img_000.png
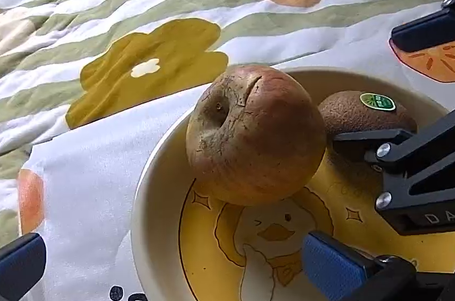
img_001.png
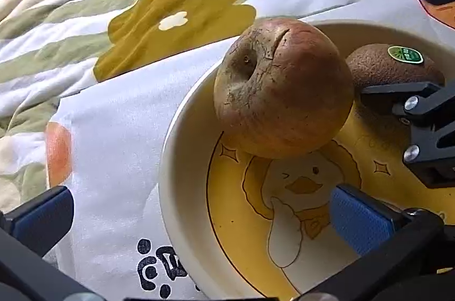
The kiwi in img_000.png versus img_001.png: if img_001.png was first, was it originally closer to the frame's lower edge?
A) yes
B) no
B
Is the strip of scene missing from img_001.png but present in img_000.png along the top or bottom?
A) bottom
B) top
B
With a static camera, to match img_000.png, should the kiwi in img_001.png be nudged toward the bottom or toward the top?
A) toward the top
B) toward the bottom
B
